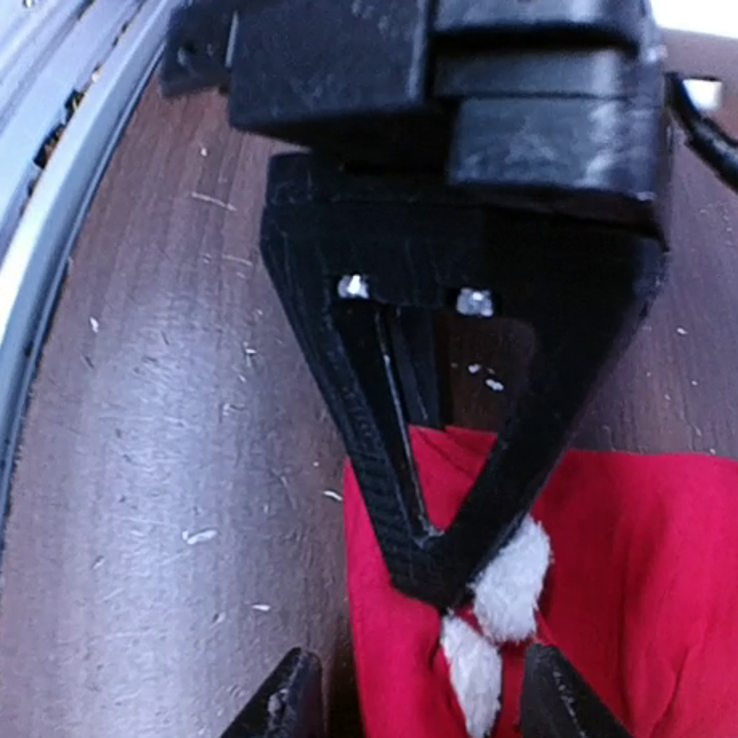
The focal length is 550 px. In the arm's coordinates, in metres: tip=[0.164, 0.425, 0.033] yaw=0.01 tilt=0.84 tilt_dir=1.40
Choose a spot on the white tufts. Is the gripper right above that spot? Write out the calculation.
White tufts: pixel (512, 579)
Spot straight below the gripper: (413, 668)
Gap right in the picture ≈ 0.016 m
Gap up in the picture ≈ 0.018 m
Picture right, in the arm's axes = (cos(yaw), sin(yaw)) = (cos(0.01), sin(0.01)) = (1.000, 0.010)
Picture up, in the arm's axes = (-sin(yaw), cos(yaw)) = (-0.010, 1.000)
Move = gap right × picture right + gap up × picture up = 0.016 × (1.000, 0.010) + 0.018 × (-0.010, 1.000) = (0.016, 0.018) m
Goal = tip + move = (0.164, 0.425) + (0.016, 0.018) = (0.180, 0.443) m
Length of the move = √(0.016² + 0.018²) = 0.024 m
Lined up (within 0.02 m)? 0.024 ≥ 0.02, so no
